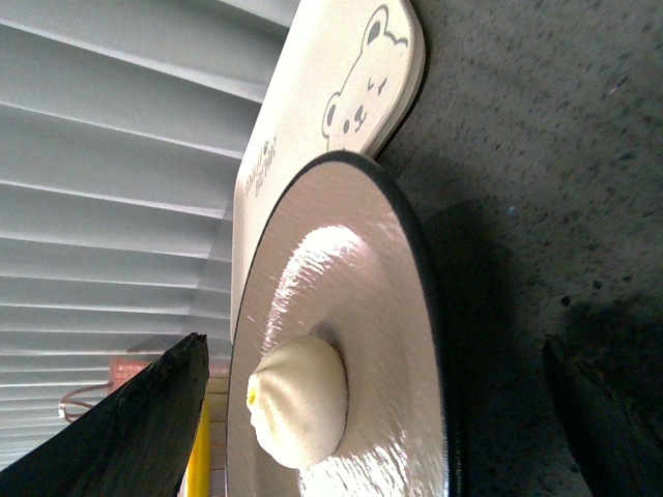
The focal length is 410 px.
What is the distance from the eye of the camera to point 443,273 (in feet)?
0.571

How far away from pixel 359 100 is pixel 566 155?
0.160m

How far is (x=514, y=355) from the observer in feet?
0.444

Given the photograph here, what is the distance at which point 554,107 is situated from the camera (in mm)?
135

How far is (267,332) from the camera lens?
0.864 feet

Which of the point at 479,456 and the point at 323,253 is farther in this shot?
the point at 323,253

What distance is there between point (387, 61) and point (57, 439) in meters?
0.229

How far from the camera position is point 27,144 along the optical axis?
0.597m

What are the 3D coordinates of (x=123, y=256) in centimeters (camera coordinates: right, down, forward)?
(-44.0, 0.6, 86.7)

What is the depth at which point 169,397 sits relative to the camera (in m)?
0.080

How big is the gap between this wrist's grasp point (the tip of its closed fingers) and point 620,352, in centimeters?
6.7

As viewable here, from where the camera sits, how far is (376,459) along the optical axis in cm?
15.7

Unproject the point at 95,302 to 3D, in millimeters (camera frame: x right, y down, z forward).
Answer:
(-581, 122, 1009)

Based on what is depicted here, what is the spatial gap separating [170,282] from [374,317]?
0.904 meters

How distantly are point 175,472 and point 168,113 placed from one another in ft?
1.909

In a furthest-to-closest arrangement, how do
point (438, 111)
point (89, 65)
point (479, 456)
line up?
point (89, 65) → point (438, 111) → point (479, 456)

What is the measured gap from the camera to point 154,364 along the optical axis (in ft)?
0.272

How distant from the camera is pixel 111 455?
6.3cm

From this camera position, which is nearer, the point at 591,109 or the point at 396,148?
the point at 591,109

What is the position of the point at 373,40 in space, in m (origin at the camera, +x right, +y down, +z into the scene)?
(0.026, -0.134, 0.258)

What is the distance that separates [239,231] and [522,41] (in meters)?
0.447

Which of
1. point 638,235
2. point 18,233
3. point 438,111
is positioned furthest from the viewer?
point 18,233

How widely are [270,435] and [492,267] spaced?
115 millimetres

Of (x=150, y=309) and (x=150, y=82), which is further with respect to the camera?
(x=150, y=309)

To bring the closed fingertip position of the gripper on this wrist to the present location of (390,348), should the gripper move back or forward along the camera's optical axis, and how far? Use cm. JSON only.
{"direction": "forward", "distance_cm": 6.2}

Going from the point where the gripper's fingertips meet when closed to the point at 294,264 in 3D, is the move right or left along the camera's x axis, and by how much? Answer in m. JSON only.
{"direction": "left", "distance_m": 0.029}

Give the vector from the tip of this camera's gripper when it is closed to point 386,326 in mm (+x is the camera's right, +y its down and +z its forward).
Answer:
(14, 7, 66)
